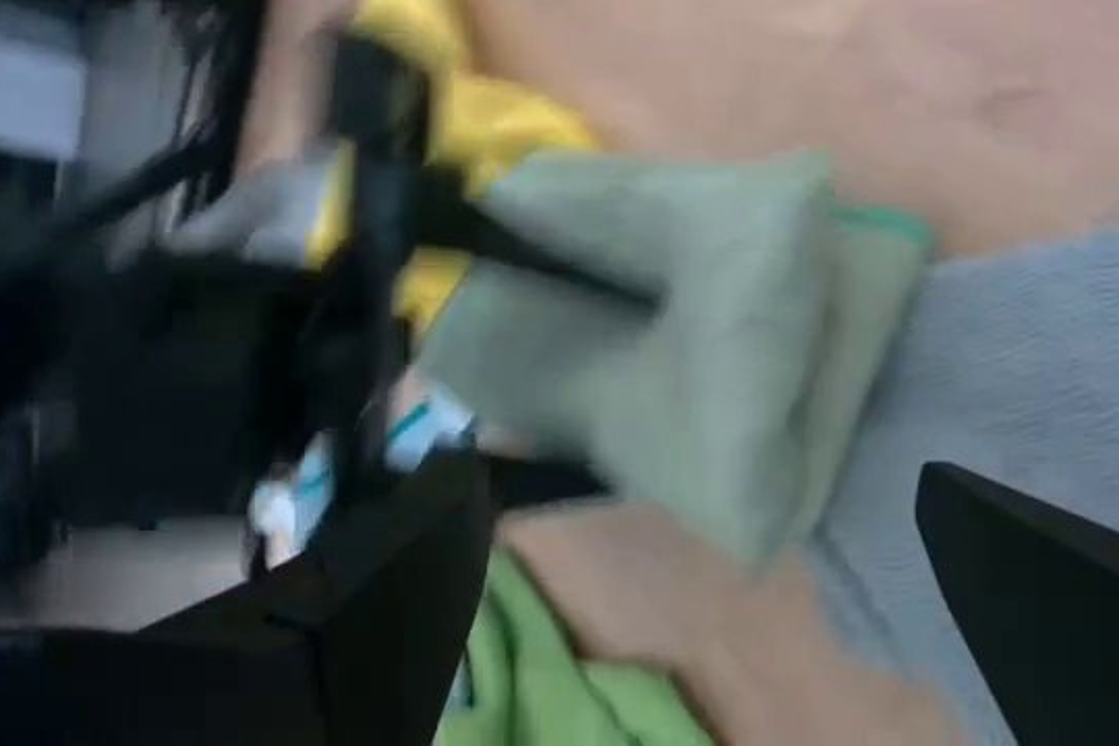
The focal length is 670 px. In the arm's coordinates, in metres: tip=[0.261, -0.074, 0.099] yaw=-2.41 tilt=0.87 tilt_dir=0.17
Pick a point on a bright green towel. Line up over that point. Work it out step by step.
Bright green towel: pixel (550, 701)
Where the gripper would land: (946, 461)
Error right in the picture ≈ -0.160 m
Error up in the picture ≈ -0.109 m
Picture right, in the arm's axes = (cos(yaw), sin(yaw)) = (cos(-2.41), sin(-2.41)) = (-0.744, -0.668)
Picture up, in the arm's axes = (-sin(yaw), cos(yaw)) = (0.668, -0.744)
Move = error right · picture right + error up · picture up = -0.160 · (-0.744, -0.668) + (-0.109) · (0.668, -0.744) = (0.046, 0.188) m
Goal = tip + move = (0.261, -0.074) + (0.046, 0.188) = (0.307, 0.114) m
Length of the move = √(0.046² + 0.188²) = 0.194 m
Lined up to begin with (within 0.02 m)? 0.194 ≥ 0.02, so no
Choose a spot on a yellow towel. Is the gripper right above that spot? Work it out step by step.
Yellow towel: pixel (496, 121)
Where the gripper would land: (946, 461)
Error right in the picture ≈ -0.171 m
Error up in the picture ≈ 0.137 m
Picture right, in the arm's axes = (cos(yaw), sin(yaw)) = (cos(-2.41), sin(-2.41)) = (-0.744, -0.668)
Picture up, in the arm's axes = (-sin(yaw), cos(yaw)) = (0.668, -0.744)
Move = error right · picture right + error up · picture up = -0.171 · (-0.744, -0.668) + 0.137 · (0.668, -0.744) = (0.219, 0.012) m
Goal = tip + move = (0.261, -0.074) + (0.219, 0.012) = (0.480, -0.062) m
Length of the move = √(0.219² + 0.012²) = 0.219 m
Lined up (within 0.02 m)? 0.219 ≥ 0.02, so no
